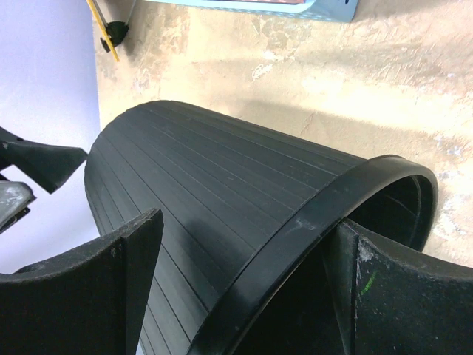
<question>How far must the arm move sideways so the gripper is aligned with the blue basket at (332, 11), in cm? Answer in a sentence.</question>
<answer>The left-right offset of the blue basket at (332, 11) with respect to the end effector is 7.6 cm to the right.</answer>
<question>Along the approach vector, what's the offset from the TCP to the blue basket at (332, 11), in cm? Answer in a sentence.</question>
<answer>Projected onto the approach axis, the distance from the fingertips to the blue basket at (332, 11) comes to 17.4 cm.</answer>
